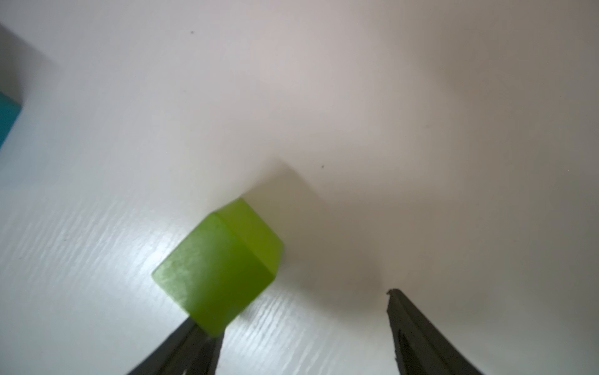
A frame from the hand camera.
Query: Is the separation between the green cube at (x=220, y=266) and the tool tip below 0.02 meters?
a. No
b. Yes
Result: a. No
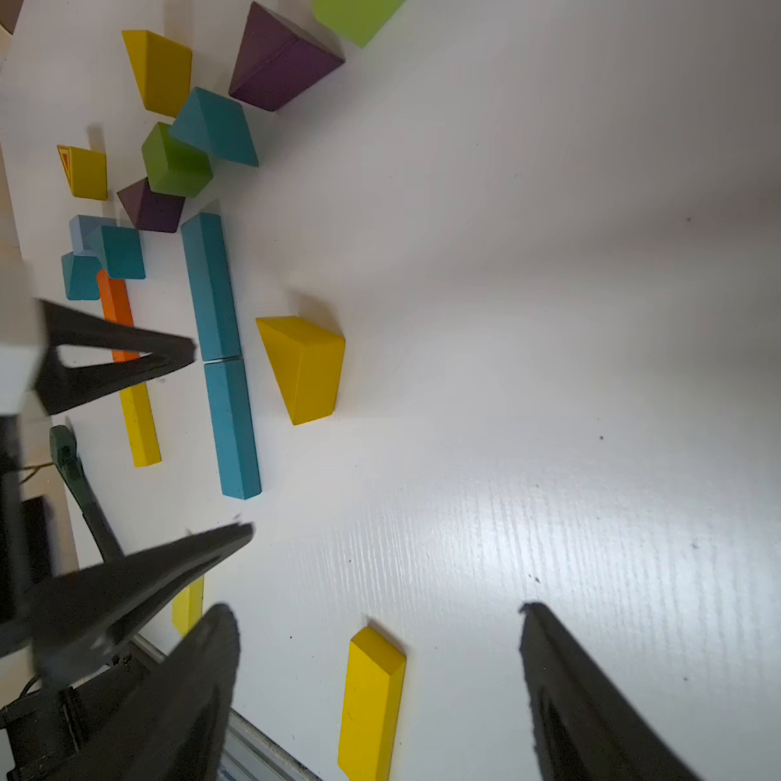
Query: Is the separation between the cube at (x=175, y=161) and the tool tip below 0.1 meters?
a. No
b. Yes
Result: a. No
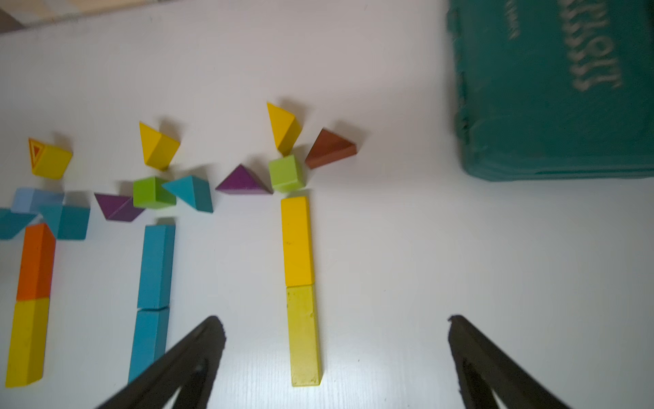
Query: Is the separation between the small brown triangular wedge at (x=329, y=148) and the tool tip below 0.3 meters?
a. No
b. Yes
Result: b. Yes
